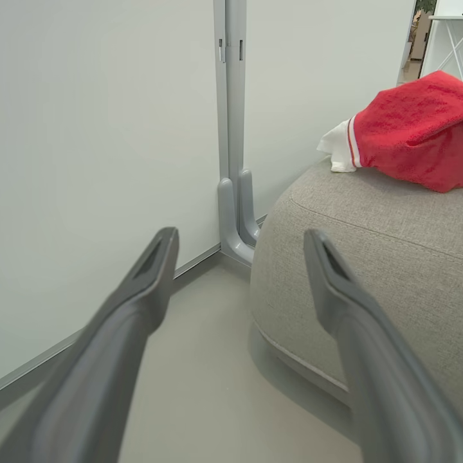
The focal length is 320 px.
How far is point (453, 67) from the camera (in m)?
3.352
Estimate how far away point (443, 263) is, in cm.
29.5
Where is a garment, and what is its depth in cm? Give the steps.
Position in the image: (418, 136)
Endpoints: (432, 189), (454, 78)
Size in the image = √((454 − 432)² + (189 − 78)²) = 113 px
True size ≈ 11.3 cm
Distance from the camera = focal length × true size / size in the image = 320 × 11.3 / 113 = 32.0 cm
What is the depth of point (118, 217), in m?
0.513
